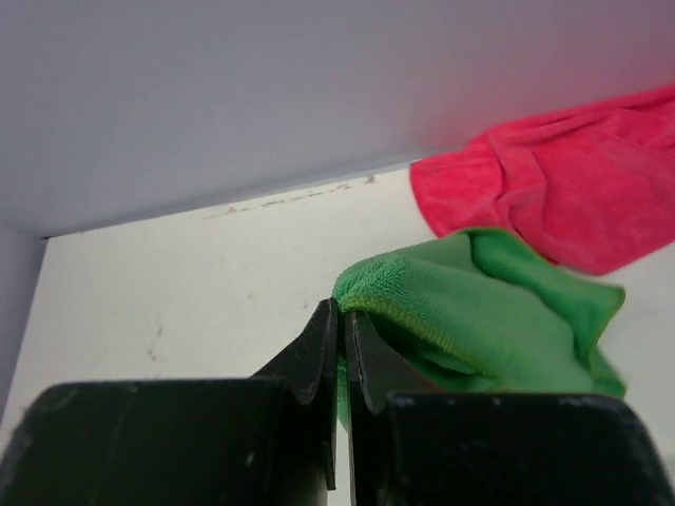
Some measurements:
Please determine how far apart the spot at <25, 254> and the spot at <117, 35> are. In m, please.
0.606 metres
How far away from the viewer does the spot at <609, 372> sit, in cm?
39.6 centimetres
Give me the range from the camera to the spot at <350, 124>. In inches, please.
20.4 inches
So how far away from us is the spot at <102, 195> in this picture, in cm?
66.6 centimetres
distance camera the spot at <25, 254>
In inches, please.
31.2 inches
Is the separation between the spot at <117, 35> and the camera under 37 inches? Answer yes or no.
Yes
